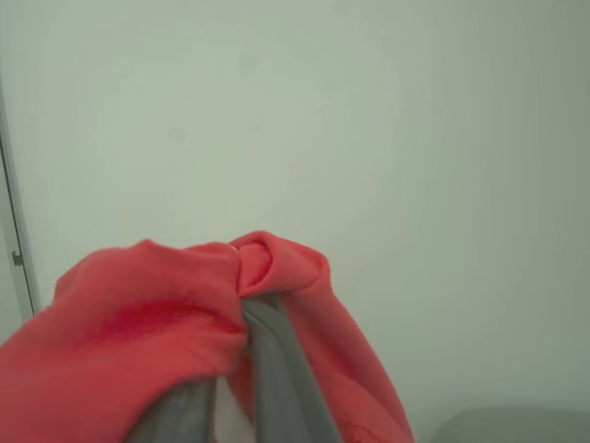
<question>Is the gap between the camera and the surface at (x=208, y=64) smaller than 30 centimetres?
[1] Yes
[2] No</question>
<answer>[2] No</answer>
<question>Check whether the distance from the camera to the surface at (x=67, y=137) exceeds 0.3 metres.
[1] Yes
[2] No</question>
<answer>[1] Yes</answer>
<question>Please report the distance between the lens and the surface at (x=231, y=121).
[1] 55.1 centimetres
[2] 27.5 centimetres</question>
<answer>[1] 55.1 centimetres</answer>
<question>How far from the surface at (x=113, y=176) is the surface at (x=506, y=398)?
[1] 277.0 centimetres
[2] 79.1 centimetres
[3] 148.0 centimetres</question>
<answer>[2] 79.1 centimetres</answer>
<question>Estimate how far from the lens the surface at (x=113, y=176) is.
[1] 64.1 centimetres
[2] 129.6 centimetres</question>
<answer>[1] 64.1 centimetres</answer>
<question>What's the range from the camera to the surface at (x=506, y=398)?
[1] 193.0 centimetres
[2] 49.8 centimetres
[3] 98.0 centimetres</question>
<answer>[2] 49.8 centimetres</answer>
